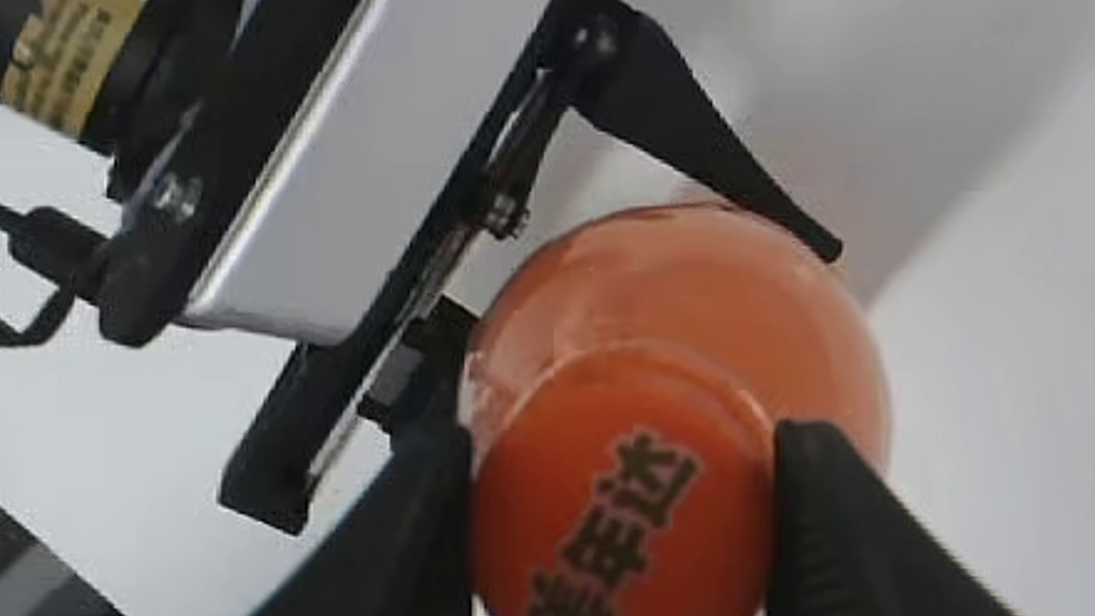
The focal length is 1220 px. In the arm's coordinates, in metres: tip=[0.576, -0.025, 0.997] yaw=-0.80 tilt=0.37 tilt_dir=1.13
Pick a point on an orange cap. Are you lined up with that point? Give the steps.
Orange cap: at (621, 547)
Where the gripper would land: (626, 521)
Offset right in the image: about 0.001 m
Offset up in the image: about 0.001 m
Image right, in the arm's axes = (cos(yaw), sin(yaw)) = (cos(-0.80), sin(-0.80)) = (0.697, -0.717)
Image up, in the arm's axes = (-sin(yaw), cos(yaw)) = (0.717, 0.697)
Move = offset right * image right + offset up * image up = 0.001 * (0.697, -0.717) + 0.001 * (0.717, 0.697) = (0.001, 0.000) m
New position = tip + move = (0.576, -0.025) + (0.001, 0.000) = (0.577, -0.025) m
Length of the move = sqrt(0.001^2 + 0.000^2) = 0.001 m
Lined up (within 0.02 m)? 0.001 < 0.02, so yes
